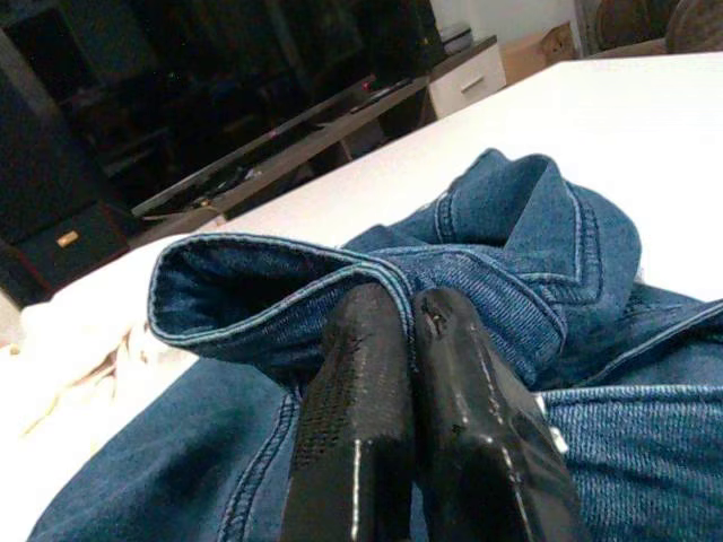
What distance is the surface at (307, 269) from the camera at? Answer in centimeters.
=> I'd say 10.4 cm.
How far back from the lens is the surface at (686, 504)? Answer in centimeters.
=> That's 9.1 cm.
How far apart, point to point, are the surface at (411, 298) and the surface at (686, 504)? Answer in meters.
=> Estimated: 0.068 m.
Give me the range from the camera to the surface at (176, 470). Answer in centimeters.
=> 17.7 cm from the camera.
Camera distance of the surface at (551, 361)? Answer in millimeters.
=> Roughly 117 mm from the viewpoint.
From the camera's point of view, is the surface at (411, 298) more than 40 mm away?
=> yep
